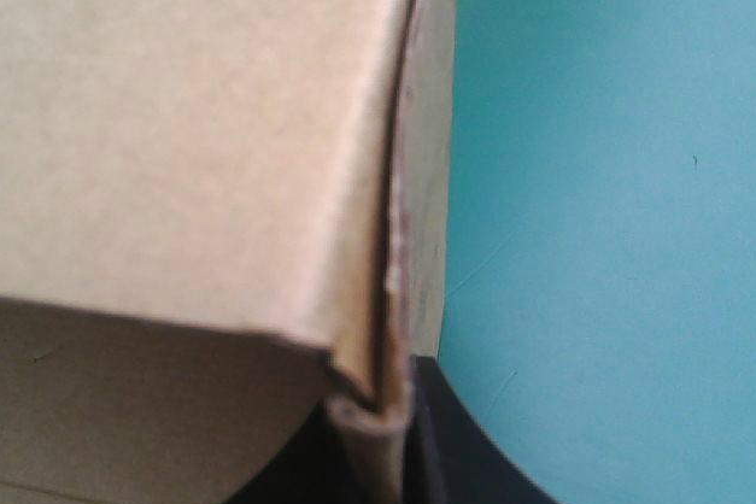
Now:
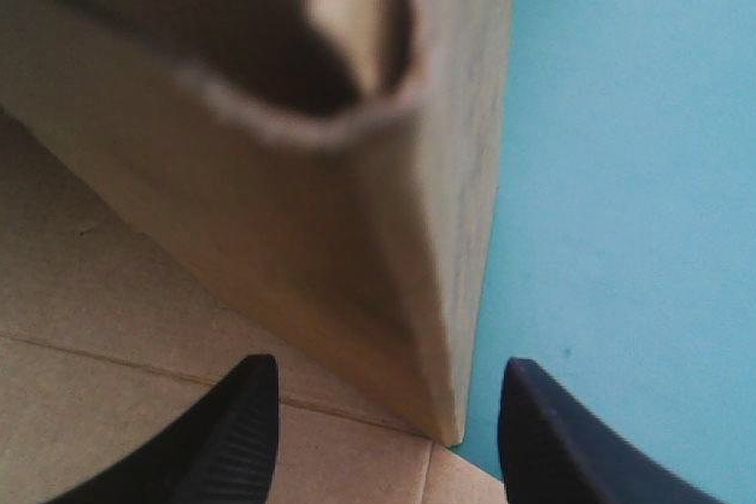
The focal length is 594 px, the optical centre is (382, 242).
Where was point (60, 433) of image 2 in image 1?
out of view
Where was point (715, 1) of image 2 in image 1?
[749, 174]
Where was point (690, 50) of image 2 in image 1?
[723, 225]
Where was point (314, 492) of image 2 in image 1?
out of view
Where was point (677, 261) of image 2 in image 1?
[713, 460]
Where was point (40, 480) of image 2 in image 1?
out of view
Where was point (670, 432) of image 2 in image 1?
out of view
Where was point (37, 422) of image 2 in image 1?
out of view
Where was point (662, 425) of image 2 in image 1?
out of view
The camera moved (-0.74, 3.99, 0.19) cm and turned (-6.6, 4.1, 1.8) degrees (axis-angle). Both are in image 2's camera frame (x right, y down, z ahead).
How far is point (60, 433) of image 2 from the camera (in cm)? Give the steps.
Same point in image 1: out of view, so can't triangulate
Depth by eye ~ 22.3 cm
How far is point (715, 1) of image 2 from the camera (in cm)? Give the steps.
Same point in image 1: (749, 174)
Lens distortion: small
Without the rotation = (749, 174) rotated by (6.6, -4.1, -1.8) degrees = (696, 97)
Disparity in y = 97 - 1 = 96 px
Pixels from centre = 97 - 242 = -145 px
Depth = (focal length * move down - pixels from centre * move ahead) / disparity = (594 * 3.99 - (-145) * 0.19) / 96 = (2370.06 - (-27.55)) / 96 = 2397.61 / 96 = 25.0 cm
